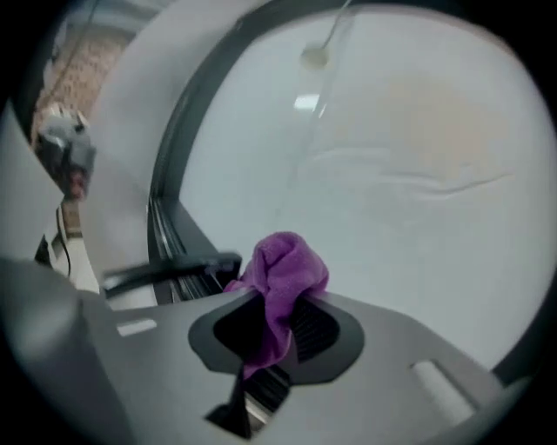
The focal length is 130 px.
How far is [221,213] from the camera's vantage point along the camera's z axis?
0.266m

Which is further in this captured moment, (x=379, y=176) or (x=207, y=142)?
(x=207, y=142)

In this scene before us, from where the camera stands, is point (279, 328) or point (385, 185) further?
point (385, 185)

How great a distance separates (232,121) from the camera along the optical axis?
0.258 metres

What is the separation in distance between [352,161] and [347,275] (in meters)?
0.140

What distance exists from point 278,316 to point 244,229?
6.74 inches

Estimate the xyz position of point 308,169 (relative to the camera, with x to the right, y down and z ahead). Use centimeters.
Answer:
(4.0, -7.2, 17.1)

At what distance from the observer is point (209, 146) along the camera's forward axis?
0.999 feet

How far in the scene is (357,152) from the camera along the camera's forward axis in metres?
0.137

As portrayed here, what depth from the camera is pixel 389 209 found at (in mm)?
121

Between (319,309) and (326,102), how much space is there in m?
0.249

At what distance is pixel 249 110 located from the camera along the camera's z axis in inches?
9.10

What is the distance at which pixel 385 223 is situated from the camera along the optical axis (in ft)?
0.405

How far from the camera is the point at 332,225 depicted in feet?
0.510

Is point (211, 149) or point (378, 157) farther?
point (211, 149)

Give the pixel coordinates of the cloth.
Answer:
(284, 273)

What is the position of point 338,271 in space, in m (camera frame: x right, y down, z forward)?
(0.073, 0.063, 0.151)

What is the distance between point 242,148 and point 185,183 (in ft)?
0.887
